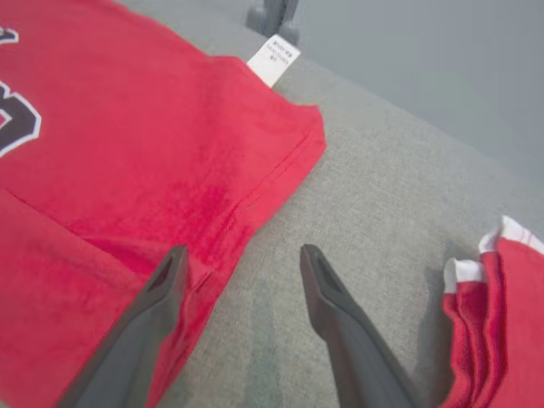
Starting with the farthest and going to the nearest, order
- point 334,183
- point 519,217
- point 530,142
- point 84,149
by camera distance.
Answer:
point 530,142 → point 519,217 → point 334,183 → point 84,149

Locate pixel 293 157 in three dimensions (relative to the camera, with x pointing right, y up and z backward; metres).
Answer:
(0.013, 0.028, -0.175)

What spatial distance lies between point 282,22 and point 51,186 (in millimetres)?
566

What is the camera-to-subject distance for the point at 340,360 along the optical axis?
0.069m

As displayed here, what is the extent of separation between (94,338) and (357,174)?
0.185m

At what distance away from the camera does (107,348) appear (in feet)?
0.189

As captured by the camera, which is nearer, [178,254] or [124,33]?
[178,254]

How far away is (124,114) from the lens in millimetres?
169

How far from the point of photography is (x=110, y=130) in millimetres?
160

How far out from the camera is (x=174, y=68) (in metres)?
0.202

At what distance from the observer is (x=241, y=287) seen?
0.459 ft

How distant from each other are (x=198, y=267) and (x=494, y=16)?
1.782ft

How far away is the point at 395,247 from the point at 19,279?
20.1 centimetres

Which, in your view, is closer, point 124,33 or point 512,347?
point 512,347

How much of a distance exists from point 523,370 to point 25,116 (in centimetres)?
28.1

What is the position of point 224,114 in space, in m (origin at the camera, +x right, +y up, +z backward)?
(-0.030, 0.055, -0.176)

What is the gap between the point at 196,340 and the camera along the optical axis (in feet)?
0.392

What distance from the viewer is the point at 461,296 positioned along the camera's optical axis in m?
0.156

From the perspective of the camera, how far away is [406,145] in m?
0.249

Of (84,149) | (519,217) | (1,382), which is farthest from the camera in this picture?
(519,217)

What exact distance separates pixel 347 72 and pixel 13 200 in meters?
0.575

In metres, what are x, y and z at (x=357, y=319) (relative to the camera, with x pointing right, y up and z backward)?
(0.022, -0.030, -0.074)
